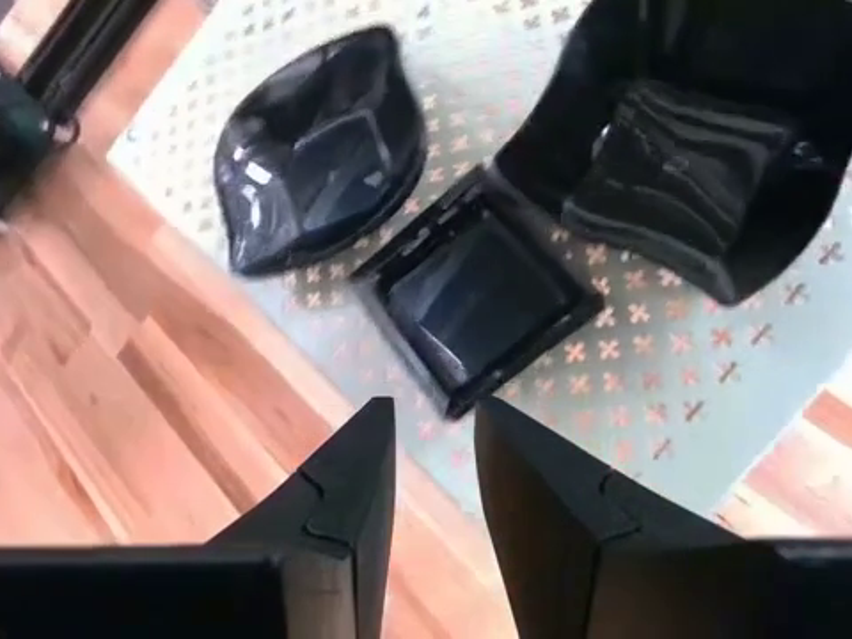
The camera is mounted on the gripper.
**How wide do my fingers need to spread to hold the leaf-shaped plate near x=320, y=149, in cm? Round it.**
9 centimetres

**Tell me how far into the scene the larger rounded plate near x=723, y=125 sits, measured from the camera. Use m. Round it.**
0.19 metres

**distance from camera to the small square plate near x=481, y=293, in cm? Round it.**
20 centimetres

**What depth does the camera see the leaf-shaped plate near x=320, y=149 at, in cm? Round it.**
22 centimetres

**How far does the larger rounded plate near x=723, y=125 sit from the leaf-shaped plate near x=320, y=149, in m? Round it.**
0.14 metres

